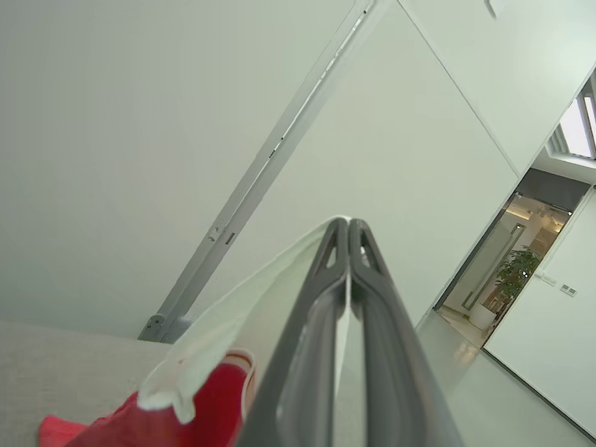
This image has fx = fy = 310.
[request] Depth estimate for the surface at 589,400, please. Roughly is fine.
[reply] Around 2.6 m.
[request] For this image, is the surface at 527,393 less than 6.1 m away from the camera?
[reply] Yes.
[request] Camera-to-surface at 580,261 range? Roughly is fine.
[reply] Around 3.0 m.
